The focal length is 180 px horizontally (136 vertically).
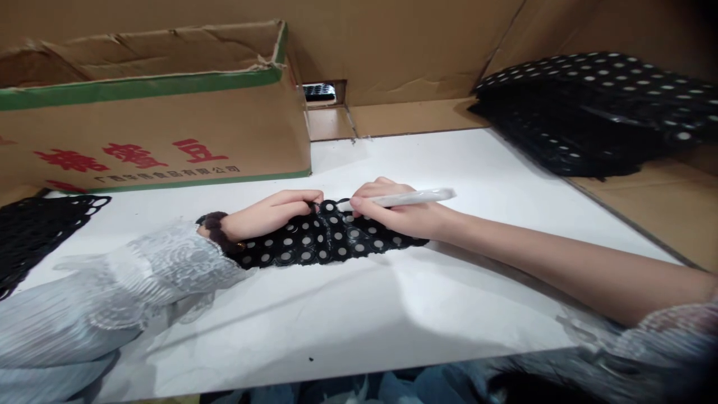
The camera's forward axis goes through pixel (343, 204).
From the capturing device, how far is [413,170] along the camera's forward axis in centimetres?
28.9

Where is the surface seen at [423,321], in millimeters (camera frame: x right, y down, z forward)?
(70, 136, 155)

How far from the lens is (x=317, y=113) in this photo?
425mm

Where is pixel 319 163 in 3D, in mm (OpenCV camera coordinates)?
(-43, -100, 313)

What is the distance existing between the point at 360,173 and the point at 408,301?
232 mm

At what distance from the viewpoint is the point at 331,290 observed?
0.575 feet

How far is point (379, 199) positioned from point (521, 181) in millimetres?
247

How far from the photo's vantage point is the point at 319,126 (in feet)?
1.26

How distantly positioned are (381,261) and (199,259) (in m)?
0.17

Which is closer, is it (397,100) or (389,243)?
(389,243)

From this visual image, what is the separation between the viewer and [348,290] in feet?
0.57

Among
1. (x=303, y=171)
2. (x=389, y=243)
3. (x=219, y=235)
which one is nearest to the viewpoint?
(x=219, y=235)

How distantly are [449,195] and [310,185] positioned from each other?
197mm

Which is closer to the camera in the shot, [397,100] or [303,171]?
[303,171]

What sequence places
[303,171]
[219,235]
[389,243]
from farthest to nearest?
1. [303,171]
2. [389,243]
3. [219,235]

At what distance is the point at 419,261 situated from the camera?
7.48 inches

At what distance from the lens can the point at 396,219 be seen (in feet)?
0.53

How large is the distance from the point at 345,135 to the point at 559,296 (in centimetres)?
40.9

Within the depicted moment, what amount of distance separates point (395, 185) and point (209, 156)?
0.772ft

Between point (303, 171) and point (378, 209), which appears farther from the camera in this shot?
point (303, 171)

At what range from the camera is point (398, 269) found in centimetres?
18.5

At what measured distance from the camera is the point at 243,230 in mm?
172

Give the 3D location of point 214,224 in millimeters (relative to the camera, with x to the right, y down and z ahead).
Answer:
(-120, 23, 164)
